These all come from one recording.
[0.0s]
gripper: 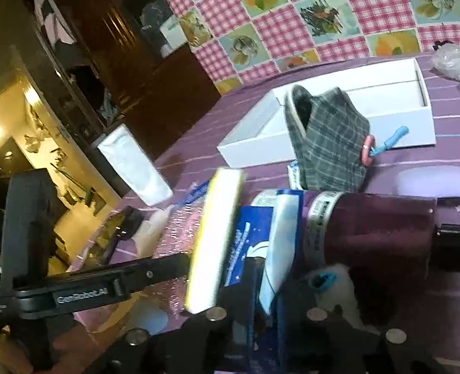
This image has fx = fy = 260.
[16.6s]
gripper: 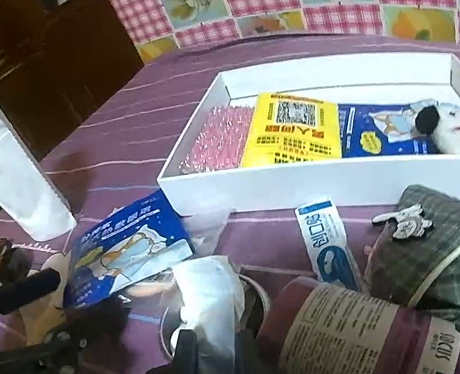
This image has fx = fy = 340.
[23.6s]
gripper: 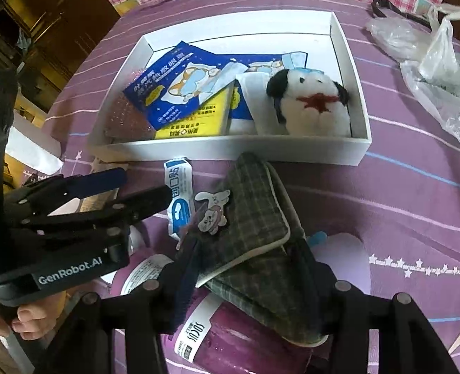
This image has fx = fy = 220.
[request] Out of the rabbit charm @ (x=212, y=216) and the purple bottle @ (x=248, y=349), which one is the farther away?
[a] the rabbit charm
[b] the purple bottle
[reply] [a]
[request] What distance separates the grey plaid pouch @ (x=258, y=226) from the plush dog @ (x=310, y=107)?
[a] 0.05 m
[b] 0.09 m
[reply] [b]
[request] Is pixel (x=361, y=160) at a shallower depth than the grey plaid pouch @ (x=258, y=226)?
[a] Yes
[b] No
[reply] [b]
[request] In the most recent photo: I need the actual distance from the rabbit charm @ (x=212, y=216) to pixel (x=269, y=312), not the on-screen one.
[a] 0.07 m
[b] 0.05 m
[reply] [a]
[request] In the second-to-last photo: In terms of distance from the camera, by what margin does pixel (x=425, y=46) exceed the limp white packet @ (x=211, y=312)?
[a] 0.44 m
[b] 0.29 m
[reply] [b]
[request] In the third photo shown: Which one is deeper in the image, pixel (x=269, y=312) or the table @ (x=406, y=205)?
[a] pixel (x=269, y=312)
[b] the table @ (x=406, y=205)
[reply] [b]
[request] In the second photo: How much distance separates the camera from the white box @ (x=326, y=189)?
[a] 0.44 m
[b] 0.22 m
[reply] [b]
